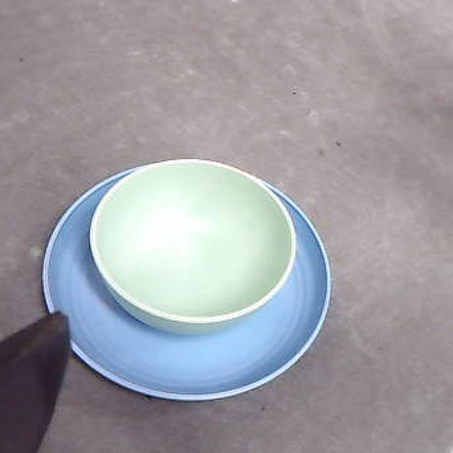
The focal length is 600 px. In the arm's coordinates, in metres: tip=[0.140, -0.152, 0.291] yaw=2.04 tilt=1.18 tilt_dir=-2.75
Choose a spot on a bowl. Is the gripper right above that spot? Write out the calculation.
Bowl: pixel (194, 240)
Going straight down, the gripper lands: below the picture
Error right in the picture ≈ -0.032 m
Error up in the picture ≈ 0.244 m
Picture right, in the arm's axes = (cos(yaw), sin(yaw)) = (cos(2.04), sin(2.04)) = (-0.452, 0.892)
Picture up, in the arm's axes = (-sin(yaw), cos(yaw)) = (-0.892, -0.452)
Move = error right × picture right + error up × picture up = -0.032 × (-0.452, 0.892) + 0.244 × (-0.892, -0.452) = (-0.203, -0.139) m
New position = tip + move = (0.140, -0.152) + (-0.203, -0.139) = (-0.063, -0.291) m
Distance to move = √((-0.203)² + (-0.139)²) = 0.246 m
Lined up (within 0.02 m)? 0.246 ≥ 0.02, so no
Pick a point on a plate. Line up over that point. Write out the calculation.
Plate: pixel (273, 346)
Going straight down, the gripper lands: below the picture
Error right in the picture ≈ 0.034 m
Error up in the picture ≈ 0.158 m
Picture right, in the arm's axes = (cos(yaw), sin(yaw)) = (cos(2.04), sin(2.04)) = (-0.452, 0.892)
Picture up, in the arm's axes = (-sin(yaw), cos(yaw)) = (-0.892, -0.452)
Move = error right × picture right + error up × picture up = 0.034 × (-0.452, 0.892) + 0.158 × (-0.892, -0.452) = (-0.156, -0.041) m
New position = tip + move = (0.140, -0.152) + (-0.156, -0.041) = (-0.016, -0.193) m
Distance to move = √((-0.156)² + (-0.041)²) = 0.161 m
Lined up already (within 0.02 m)? 0.161 ≥ 0.02, so no
